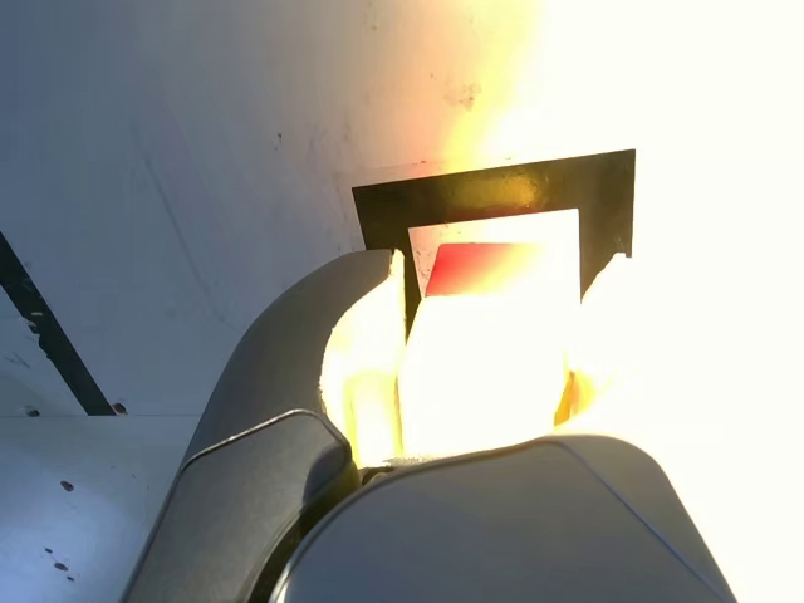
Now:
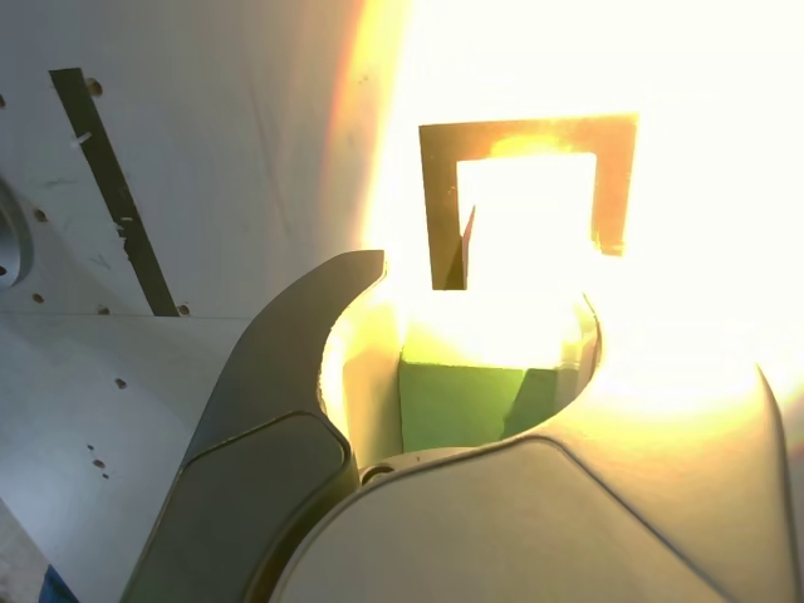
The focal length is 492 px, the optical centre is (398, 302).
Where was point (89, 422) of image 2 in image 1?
[42, 526]
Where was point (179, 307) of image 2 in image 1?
[113, 405]
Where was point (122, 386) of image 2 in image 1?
[69, 488]
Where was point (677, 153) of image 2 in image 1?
[688, 198]
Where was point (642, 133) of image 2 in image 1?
[640, 177]
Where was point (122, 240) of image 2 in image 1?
[36, 337]
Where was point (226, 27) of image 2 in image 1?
[103, 87]
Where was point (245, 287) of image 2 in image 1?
[182, 381]
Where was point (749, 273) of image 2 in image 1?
[795, 336]
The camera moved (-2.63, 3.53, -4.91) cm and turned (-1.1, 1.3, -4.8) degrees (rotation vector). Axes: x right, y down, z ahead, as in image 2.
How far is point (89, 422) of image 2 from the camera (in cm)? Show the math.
In image 1: (42, 526)
Lens distortion: small
With the camera's turn undone = (42, 526) rotated by (1.1, -1.3, 4.8) degrees = (10, 487)
Parallax in x = 10 − 89 = -79 px
Pixels from centre = 10 − 398 = -388 px
Depth = (focal length × move right − pixels from centre × move ahead) ÷ parallax = (492 × (-2.63) − (-388) × (-4.91)) ÷ (-79) = (-1293.96 − 1905.08) ÷ (-79) = -3199.04 ÷ (-79) = 40.5 cm
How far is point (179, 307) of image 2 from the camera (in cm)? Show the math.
In image 1: (113, 405)
Lens distortion: small
With the camera's turn undone = (113, 405) rotated by (1.1, -1.3, 4.8) degrees = (92, 372)
Parallax in x = 92 − 179 = -87 px
Pixels from centre = 92 − 398 = -306 px
Depth = (focal length × move right − pixels from centre × move ahead) ÷ parallax = (492 × (-2.63) − (-306) × (-4.91)) ÷ (-87) = (-1293.96 − 1502.46) ÷ (-87) = -2796.42 ÷ (-87) = 32.1 cm
